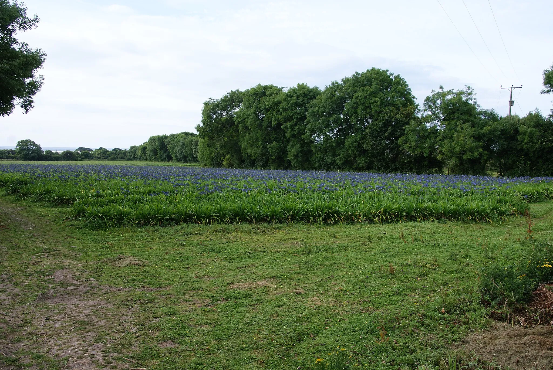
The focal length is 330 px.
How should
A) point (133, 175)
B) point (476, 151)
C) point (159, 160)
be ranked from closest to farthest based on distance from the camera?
point (133, 175)
point (476, 151)
point (159, 160)

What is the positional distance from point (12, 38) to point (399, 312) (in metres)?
13.8

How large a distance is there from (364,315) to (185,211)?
19.2 ft

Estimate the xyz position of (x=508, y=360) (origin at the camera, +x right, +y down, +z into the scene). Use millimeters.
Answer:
(1731, 1309, 2477)

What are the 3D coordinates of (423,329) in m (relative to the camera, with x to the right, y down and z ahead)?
(1.38, 1.36, 3.13)

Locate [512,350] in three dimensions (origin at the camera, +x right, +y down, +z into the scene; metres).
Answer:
(1.83, 1.28, 2.57)

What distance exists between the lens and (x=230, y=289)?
4250mm

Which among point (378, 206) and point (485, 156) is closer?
point (378, 206)

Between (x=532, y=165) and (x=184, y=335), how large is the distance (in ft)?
85.0

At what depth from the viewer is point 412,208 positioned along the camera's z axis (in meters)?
8.85

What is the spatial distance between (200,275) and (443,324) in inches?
123

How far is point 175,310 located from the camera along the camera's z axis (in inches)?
143

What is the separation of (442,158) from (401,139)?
3349mm

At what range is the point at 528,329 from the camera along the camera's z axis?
281 cm

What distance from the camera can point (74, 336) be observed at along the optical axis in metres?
3.07

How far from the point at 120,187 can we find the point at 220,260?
7.87 m

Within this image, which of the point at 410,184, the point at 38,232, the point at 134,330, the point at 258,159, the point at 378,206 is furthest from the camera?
the point at 258,159

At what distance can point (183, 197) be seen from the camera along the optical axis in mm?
9797

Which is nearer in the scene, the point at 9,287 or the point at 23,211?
the point at 9,287

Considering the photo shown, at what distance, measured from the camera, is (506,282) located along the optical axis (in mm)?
3465

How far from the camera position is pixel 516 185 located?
537 inches

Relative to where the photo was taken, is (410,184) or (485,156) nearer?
(410,184)

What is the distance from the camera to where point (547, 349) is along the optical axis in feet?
8.24
